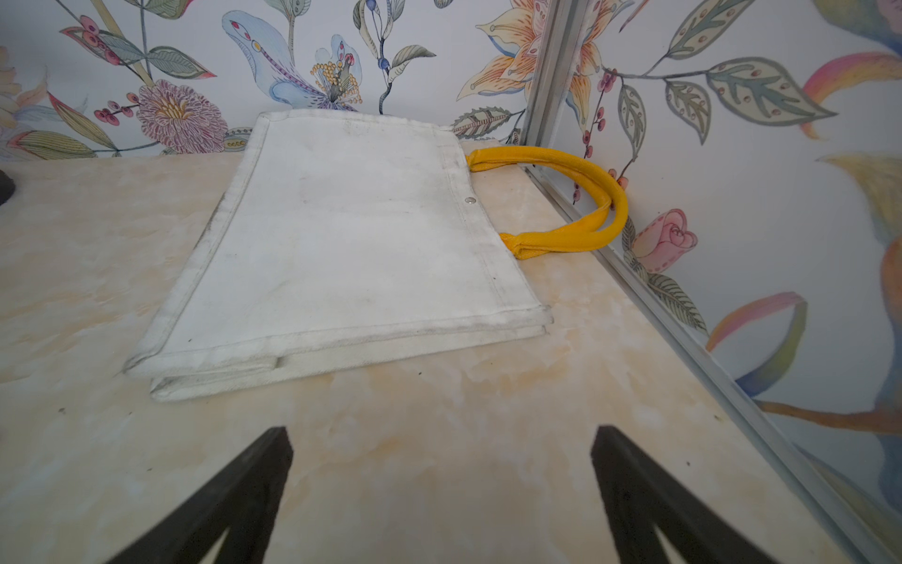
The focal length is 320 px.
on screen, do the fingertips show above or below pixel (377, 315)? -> below
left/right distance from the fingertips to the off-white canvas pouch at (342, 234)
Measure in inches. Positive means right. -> -3.5
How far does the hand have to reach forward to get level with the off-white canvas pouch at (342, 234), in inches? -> 7.7
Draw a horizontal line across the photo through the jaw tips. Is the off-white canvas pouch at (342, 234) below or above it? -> above
